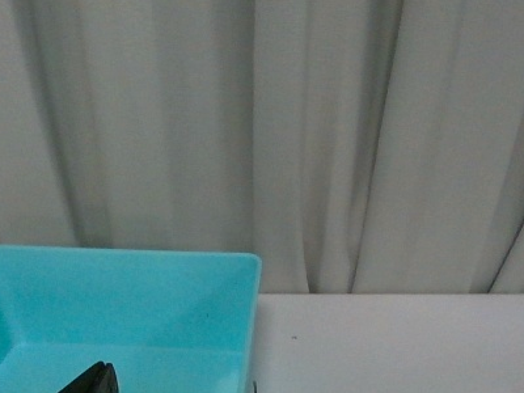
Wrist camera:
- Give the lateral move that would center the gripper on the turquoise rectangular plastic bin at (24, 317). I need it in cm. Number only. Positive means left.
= 23.5
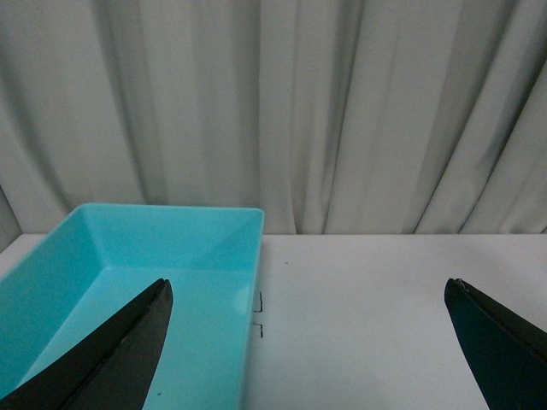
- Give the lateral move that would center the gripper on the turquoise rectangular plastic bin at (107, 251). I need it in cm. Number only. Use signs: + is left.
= 24.1
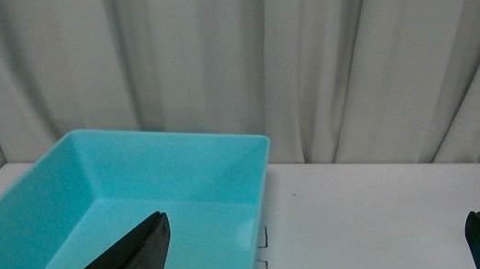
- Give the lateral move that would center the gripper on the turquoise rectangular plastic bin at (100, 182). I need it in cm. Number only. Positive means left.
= 23.8
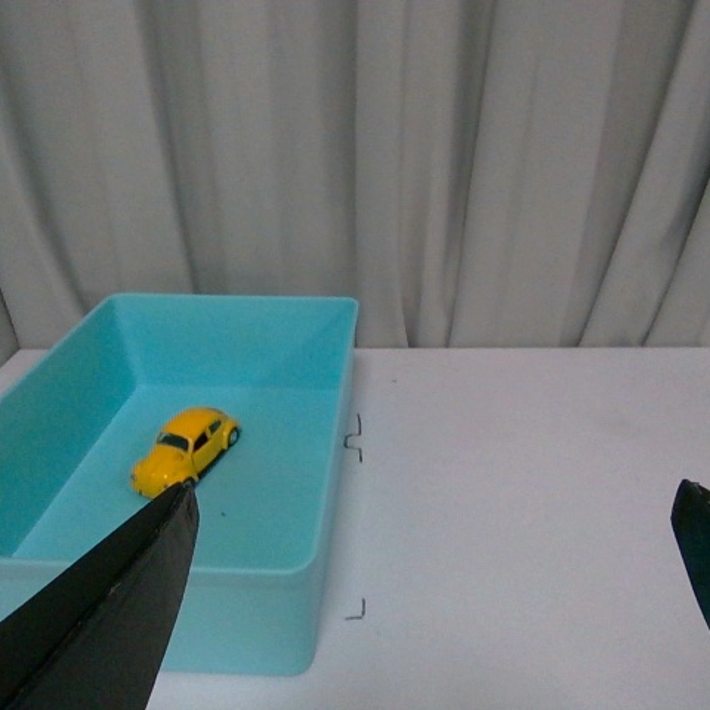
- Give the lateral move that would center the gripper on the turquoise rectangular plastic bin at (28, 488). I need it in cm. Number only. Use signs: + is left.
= 25.7
